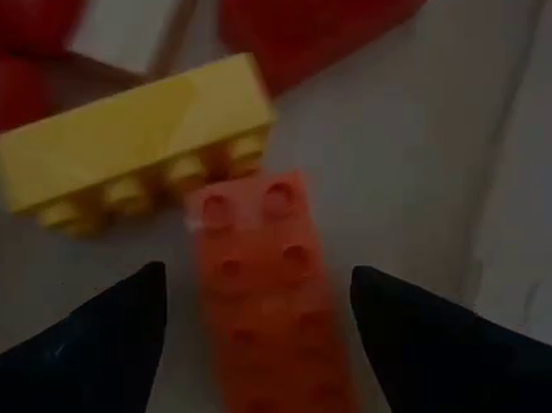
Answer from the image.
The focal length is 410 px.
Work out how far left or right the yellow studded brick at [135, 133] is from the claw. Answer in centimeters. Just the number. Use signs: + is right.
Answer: -3.1
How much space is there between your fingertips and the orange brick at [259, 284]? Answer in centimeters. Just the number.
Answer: 1.5
